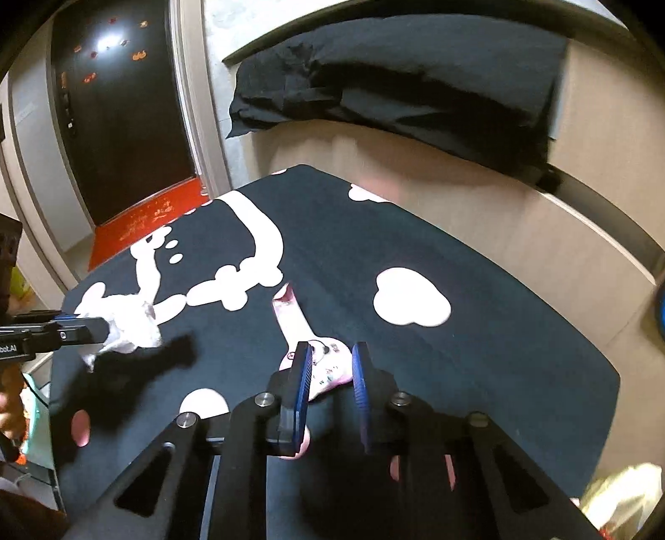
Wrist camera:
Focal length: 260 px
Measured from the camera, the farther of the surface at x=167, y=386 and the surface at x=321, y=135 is the surface at x=321, y=135.
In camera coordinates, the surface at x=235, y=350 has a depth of 7.6 inches.
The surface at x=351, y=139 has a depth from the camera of 13.8 inches.
